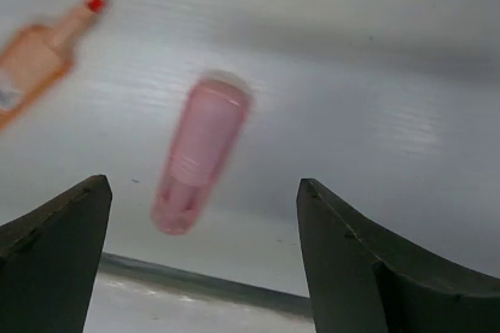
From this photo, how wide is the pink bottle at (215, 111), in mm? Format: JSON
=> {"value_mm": 27}
